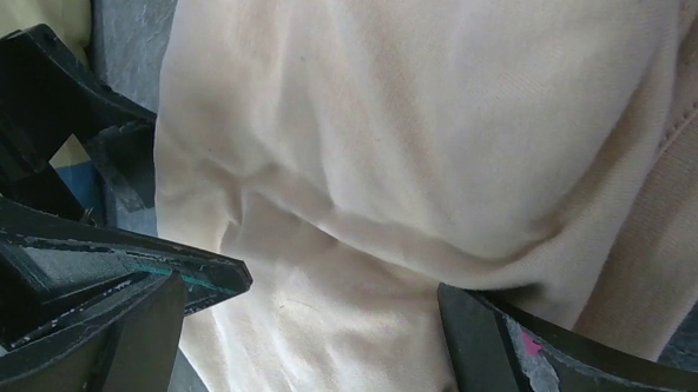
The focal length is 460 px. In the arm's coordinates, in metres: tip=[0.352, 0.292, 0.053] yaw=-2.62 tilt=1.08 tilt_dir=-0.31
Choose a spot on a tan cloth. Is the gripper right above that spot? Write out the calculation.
Tan cloth: pixel (397, 115)
Where the gripper would land: (358, 275)
Error right in the image ≈ 0.023 m
Error up in the image ≈ 0.052 m
Image right, in the arm's axes = (cos(yaw), sin(yaw)) = (cos(-2.62), sin(-2.62)) = (-0.867, -0.498)
Image up, in the arm's axes = (-sin(yaw), cos(yaw)) = (0.498, -0.867)
Move = error right × image right + error up × image up = 0.023 × (-0.867, -0.498) + 0.052 × (0.498, -0.867) = (0.006, -0.057) m
Goal = tip + move = (0.352, 0.292) + (0.006, -0.057) = (0.358, 0.235) m
Distance to move = √(0.006² + (-0.057)²) = 0.057 m
Lined up (within 0.02 m)? 0.057 ≥ 0.02, so no
